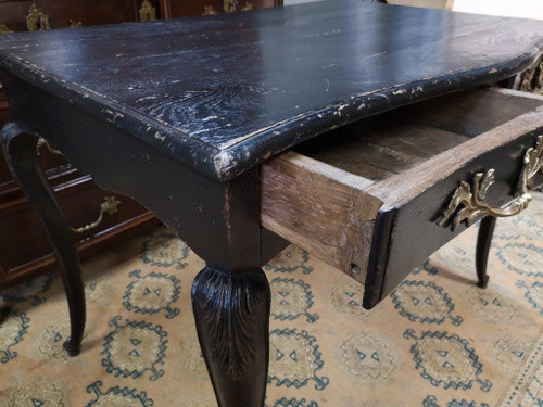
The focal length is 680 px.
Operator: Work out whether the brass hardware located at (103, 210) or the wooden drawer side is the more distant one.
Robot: The brass hardware.
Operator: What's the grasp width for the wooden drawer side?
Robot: 10.6 cm.
